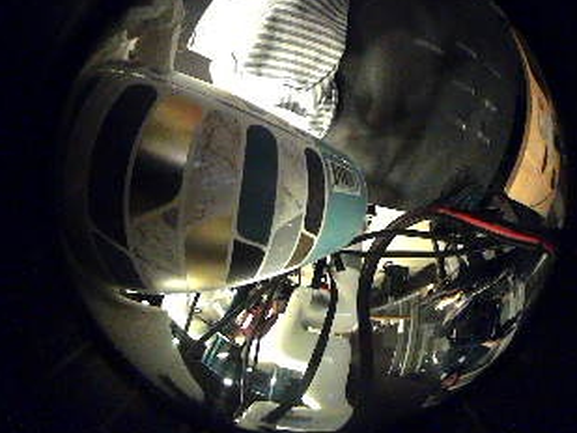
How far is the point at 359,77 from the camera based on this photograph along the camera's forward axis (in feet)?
0.391

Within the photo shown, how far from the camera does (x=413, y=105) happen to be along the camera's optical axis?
4.33 inches

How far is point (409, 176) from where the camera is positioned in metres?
0.195

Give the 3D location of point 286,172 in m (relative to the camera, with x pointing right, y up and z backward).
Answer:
(-0.001, 0.016, -0.050)

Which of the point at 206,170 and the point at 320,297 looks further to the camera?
the point at 320,297

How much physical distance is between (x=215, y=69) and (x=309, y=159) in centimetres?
33.0

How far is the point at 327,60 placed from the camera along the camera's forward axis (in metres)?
0.093

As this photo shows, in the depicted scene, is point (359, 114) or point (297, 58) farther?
point (359, 114)

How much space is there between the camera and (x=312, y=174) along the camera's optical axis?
0.060 metres

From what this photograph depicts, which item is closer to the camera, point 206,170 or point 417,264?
point 206,170

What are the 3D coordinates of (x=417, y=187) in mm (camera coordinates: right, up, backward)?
(251, 42, -202)

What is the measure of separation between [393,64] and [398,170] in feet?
0.604

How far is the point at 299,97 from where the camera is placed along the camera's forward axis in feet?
0.470

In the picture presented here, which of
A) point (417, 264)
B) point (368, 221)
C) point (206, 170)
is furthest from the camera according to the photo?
point (417, 264)

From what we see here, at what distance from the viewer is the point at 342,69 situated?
120 mm

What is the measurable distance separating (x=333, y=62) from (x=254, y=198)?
0.188m

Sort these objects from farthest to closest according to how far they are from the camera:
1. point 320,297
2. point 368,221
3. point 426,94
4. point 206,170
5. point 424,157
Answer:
point 368,221, point 320,297, point 424,157, point 426,94, point 206,170

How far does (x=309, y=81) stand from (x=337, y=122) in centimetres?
9.0

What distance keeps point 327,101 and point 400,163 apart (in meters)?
0.169

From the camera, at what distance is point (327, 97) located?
13.9 centimetres

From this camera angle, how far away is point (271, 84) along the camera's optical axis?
14.3cm

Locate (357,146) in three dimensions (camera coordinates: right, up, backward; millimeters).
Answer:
(119, 117, -202)

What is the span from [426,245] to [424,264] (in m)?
0.565
